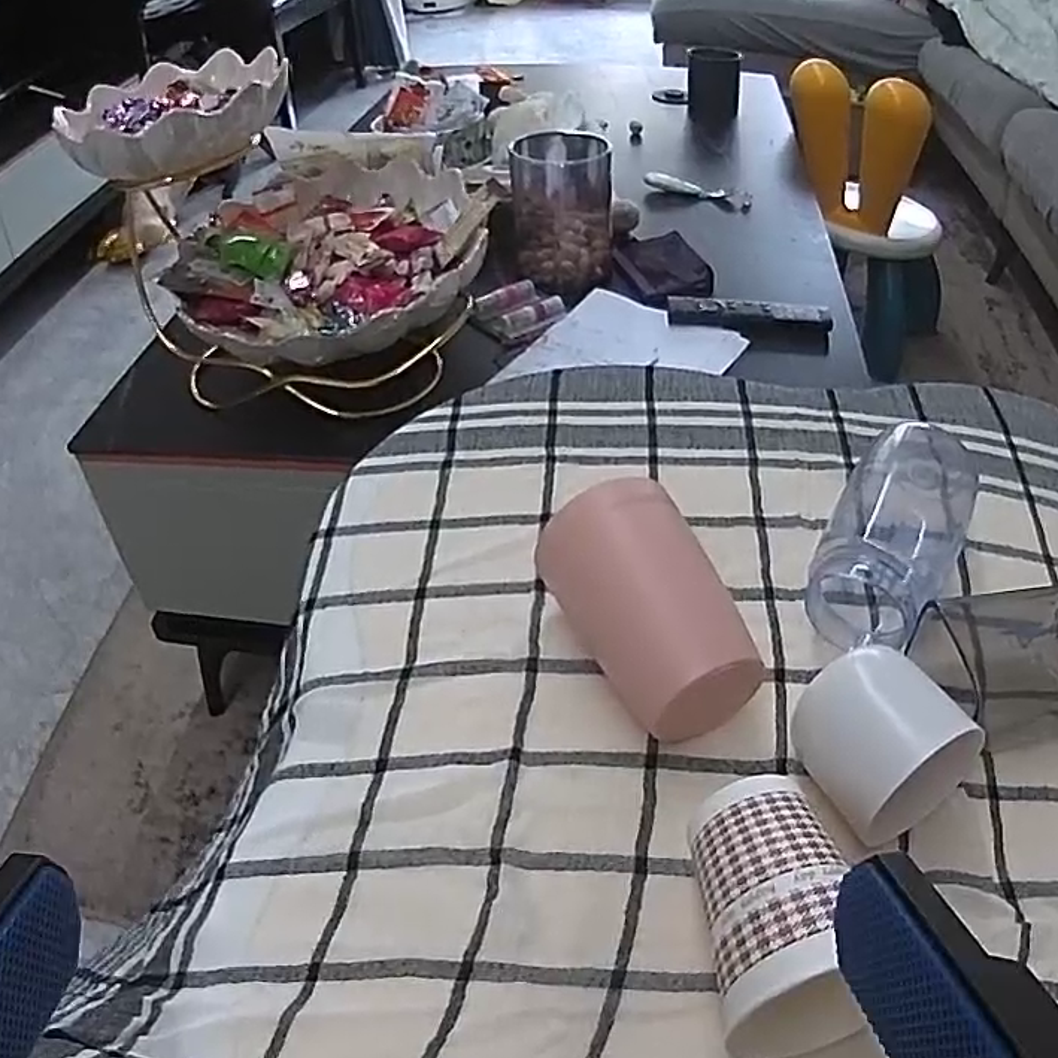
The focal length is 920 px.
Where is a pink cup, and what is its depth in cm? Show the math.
Position in the image: (620, 561)
Edge pixels: (579, 495), (722, 723)
Size in pixels = √((722 − 579)² + (723 − 495)²) = 269 px
Real size ≈ 12.1 cm
Depth = focal length × real size / size in pixels = 920 × 12.1 / 269 = 41.4 cm
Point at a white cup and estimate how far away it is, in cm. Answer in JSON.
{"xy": [885, 743], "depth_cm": 32.9}
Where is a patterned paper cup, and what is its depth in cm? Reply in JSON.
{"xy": [769, 864], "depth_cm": 30.1}
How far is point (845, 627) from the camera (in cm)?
41.5
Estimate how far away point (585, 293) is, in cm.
85.6
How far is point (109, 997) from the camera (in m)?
0.344
